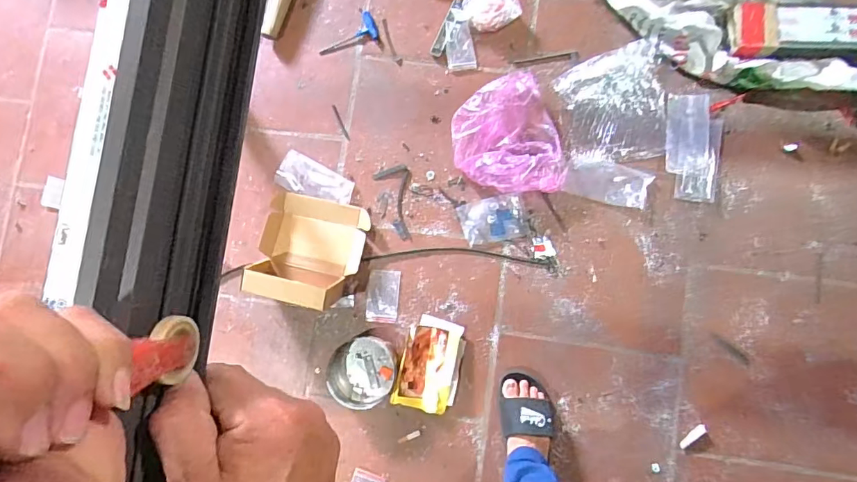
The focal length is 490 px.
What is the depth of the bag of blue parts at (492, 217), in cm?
110.1
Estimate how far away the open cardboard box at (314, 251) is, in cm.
106.9
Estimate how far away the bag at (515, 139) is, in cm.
109.8
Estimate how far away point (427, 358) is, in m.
1.066
